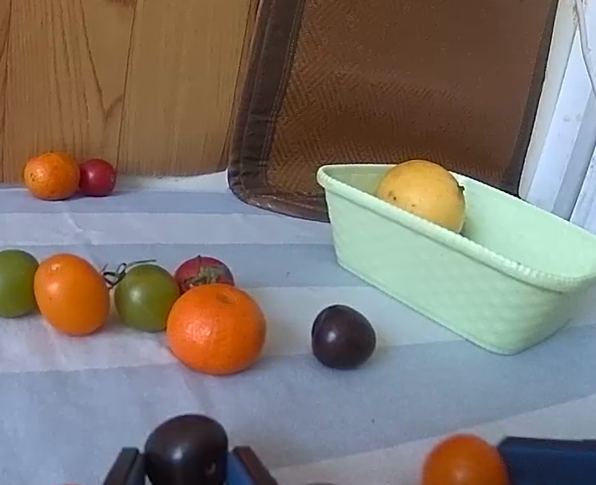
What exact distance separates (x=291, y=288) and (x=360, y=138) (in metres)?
0.258

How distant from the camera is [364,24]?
48.7cm

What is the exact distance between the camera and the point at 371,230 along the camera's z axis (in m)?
0.335

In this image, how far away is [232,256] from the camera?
347 millimetres

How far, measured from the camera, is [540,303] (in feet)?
0.914

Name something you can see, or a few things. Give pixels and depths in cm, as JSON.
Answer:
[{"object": "light green basket", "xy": [460, 278], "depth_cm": 29.9}, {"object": "brown woven mat", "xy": [404, 30], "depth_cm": 51.0}, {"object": "dark purple plum", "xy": [186, 458], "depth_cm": 14.0}, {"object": "red fruit", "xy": [99, 178], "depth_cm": 41.2}]

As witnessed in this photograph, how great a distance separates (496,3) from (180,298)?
49.2 centimetres

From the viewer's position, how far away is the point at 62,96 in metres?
0.401

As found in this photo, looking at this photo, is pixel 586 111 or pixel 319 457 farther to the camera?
pixel 586 111

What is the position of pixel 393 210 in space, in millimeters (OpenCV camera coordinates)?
(50, -17, 311)

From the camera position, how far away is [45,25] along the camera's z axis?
1.223 feet

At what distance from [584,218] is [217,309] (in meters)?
0.619

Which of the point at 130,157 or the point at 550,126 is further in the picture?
the point at 550,126

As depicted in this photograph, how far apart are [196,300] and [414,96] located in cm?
39.5

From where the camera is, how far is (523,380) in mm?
285

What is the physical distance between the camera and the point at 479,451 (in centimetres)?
18.0

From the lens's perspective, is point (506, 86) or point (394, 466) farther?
point (506, 86)

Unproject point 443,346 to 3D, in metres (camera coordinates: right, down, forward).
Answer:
(0.076, 0.051, 0.299)
